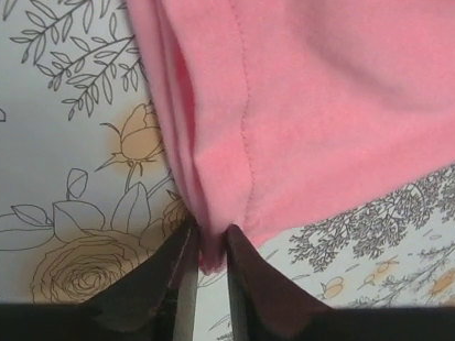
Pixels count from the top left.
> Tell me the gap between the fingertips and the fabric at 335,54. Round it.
7 centimetres.
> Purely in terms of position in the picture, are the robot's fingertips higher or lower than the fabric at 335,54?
Lower.
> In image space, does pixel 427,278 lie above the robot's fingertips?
No.
